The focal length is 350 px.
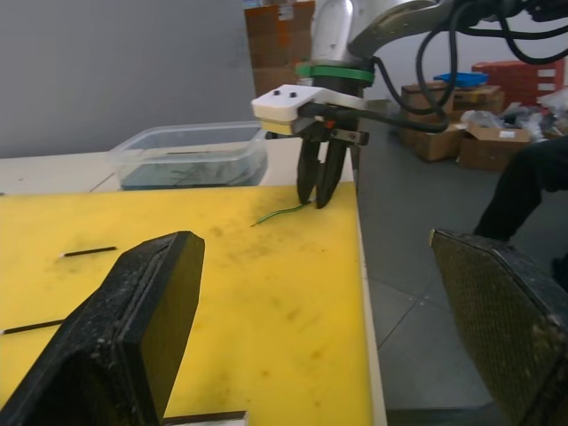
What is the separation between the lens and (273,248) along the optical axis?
30.3 cm

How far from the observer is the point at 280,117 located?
29.5cm

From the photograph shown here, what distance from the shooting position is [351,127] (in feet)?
1.057

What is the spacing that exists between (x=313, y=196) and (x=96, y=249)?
222 millimetres

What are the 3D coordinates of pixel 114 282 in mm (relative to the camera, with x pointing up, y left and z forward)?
(-13, 33, 68)

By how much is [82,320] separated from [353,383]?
6.42 inches

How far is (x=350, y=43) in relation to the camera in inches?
12.27

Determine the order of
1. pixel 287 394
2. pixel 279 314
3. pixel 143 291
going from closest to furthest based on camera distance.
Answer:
pixel 143 291 → pixel 287 394 → pixel 279 314

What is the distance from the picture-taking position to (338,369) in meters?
0.195

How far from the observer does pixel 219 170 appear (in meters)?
0.437

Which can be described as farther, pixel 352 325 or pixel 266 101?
pixel 266 101

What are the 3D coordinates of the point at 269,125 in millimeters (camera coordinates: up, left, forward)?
(80, 12, 312)

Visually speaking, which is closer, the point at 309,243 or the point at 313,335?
the point at 313,335

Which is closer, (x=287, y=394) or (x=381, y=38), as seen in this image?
(x=287, y=394)

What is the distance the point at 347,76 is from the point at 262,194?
156mm

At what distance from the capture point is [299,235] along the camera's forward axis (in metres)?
0.317

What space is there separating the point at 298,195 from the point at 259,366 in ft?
0.670

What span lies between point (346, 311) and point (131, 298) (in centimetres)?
18.9

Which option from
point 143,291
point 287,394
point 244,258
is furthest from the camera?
point 244,258

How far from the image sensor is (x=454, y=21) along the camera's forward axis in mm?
277

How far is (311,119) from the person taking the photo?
1.009ft

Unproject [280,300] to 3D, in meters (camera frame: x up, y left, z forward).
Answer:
(-0.060, 0.002, 0.247)

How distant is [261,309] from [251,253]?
0.069 metres
